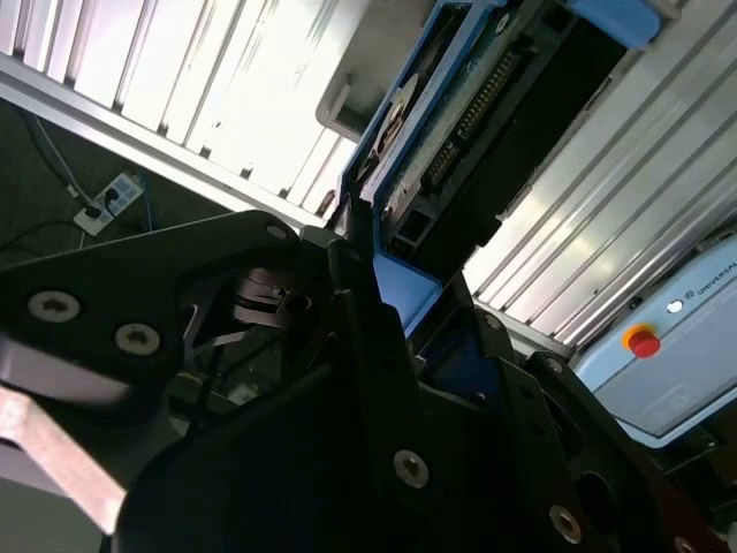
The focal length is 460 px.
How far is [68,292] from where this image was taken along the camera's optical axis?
0.068 m

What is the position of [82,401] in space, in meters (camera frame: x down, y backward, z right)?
(0.017, -0.062, -0.039)

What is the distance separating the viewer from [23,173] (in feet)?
4.122

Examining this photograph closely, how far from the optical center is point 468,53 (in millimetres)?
133

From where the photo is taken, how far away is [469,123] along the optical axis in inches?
4.54

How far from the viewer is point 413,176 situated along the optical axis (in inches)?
5.12

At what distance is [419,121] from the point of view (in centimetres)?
14.3

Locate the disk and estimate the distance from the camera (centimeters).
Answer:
[495, 92], 11.0 centimeters

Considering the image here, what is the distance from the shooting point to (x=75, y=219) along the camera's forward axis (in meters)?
1.324

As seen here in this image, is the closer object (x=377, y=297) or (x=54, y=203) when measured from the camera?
(x=377, y=297)

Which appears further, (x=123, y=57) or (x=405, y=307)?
(x=123, y=57)

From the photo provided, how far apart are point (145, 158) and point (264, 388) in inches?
56.31

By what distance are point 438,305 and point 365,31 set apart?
12.04 inches

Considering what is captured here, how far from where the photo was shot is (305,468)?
6.5 cm

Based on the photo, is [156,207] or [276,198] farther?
[156,207]

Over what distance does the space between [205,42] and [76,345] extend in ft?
1.241

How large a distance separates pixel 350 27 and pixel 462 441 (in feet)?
1.203

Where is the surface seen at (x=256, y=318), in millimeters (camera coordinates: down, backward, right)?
(10, -107, -26)
